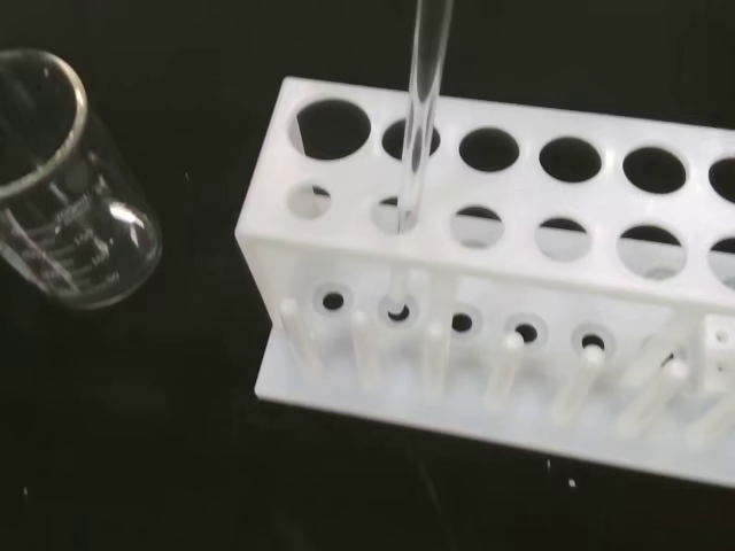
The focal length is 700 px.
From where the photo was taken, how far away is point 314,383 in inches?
11.89

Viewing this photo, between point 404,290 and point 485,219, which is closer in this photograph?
point 404,290

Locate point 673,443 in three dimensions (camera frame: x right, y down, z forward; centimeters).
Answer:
(12.0, 6.7, 28.1)

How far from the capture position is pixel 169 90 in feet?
1.271

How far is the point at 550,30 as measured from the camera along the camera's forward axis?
39.4cm

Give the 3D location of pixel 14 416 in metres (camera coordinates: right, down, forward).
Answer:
(-0.154, 0.061, 0.307)

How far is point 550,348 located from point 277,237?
13.4cm

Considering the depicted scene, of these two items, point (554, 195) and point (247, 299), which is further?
point (247, 299)

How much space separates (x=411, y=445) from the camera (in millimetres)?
293

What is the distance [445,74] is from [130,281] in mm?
198

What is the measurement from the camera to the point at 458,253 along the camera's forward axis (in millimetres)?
230

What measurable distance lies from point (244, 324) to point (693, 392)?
194 mm

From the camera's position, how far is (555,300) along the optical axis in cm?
31.3

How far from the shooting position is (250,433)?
29.8 centimetres

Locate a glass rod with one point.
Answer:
(416, 108)

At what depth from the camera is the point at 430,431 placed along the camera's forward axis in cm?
29.5

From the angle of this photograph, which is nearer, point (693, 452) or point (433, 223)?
point (433, 223)

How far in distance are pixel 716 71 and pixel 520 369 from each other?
0.674 feet
